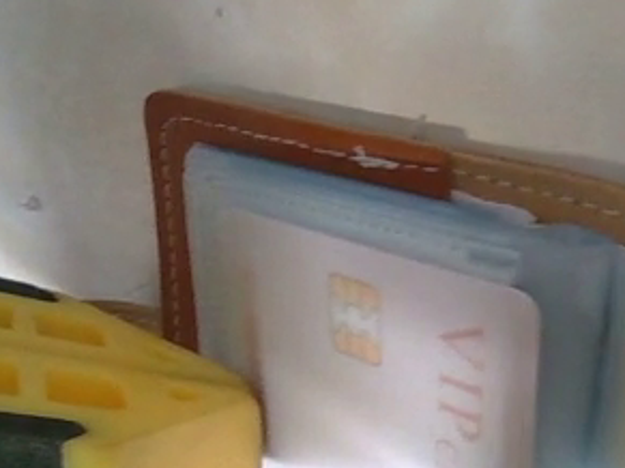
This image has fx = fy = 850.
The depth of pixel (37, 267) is 188 mm.
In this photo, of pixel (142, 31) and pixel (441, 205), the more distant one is pixel (142, 31).
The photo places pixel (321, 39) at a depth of 117 mm.
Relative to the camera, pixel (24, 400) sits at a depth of 102 mm.
